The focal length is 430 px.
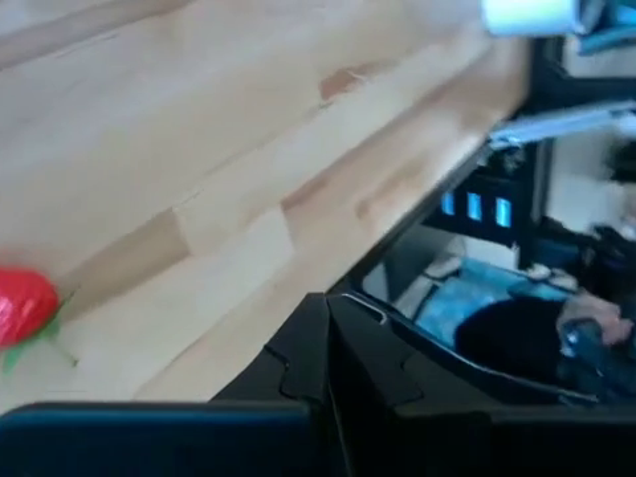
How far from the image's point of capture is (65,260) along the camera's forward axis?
0.184 meters

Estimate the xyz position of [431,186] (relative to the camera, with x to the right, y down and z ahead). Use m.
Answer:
(0.112, -0.053, 0.442)

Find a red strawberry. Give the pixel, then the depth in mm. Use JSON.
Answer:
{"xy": [5, 305], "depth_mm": 149}

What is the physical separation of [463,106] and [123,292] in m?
0.375

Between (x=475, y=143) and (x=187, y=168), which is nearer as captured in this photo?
(x=187, y=168)

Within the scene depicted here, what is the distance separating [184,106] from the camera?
21.0 cm

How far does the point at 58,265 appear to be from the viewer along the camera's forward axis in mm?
182

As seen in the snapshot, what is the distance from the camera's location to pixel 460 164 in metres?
0.480

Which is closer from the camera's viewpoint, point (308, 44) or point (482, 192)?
point (308, 44)

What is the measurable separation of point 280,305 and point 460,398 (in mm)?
257

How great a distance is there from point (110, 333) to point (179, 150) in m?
0.100

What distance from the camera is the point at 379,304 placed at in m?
0.342

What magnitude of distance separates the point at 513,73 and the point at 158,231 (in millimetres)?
476

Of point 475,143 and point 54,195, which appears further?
point 475,143

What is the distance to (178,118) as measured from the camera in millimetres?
209

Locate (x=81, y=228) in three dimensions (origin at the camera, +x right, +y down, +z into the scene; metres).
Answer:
(-0.107, -0.005, 0.186)

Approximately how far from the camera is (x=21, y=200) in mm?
164

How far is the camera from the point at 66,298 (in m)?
0.189
